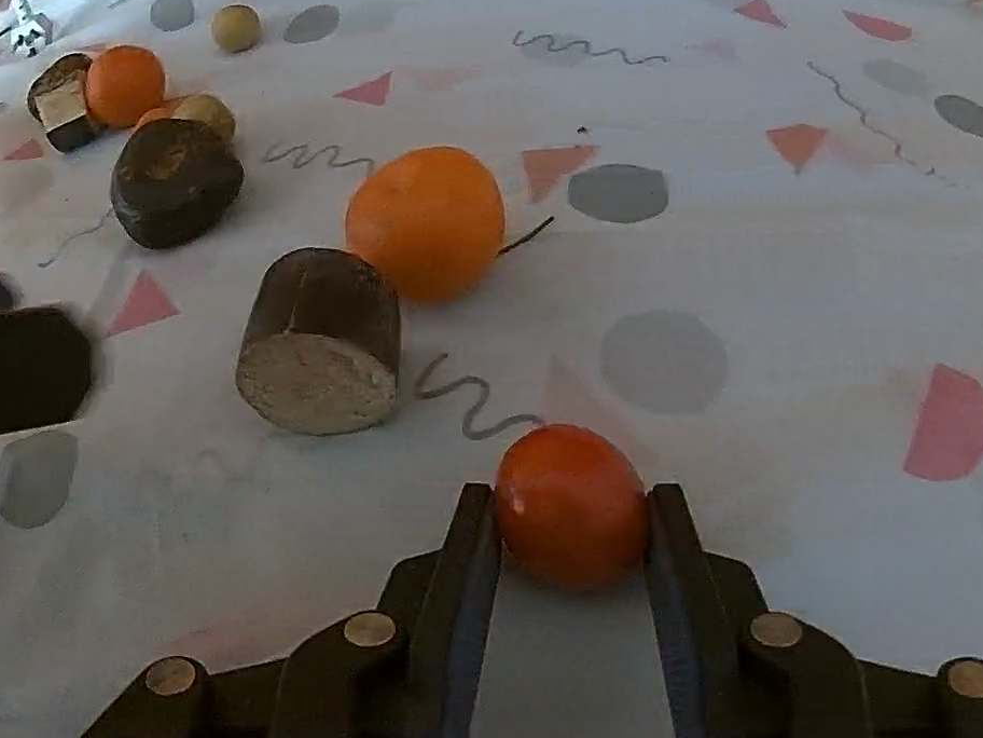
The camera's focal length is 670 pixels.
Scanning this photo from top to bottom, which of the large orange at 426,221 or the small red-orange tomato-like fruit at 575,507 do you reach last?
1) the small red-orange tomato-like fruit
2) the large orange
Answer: 1
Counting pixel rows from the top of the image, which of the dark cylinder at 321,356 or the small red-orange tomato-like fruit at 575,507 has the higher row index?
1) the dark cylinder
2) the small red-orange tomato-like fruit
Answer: 2
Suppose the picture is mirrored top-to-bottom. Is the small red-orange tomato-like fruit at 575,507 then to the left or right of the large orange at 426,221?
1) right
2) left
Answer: 1
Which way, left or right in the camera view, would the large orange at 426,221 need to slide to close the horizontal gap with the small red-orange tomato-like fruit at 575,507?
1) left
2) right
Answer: 2
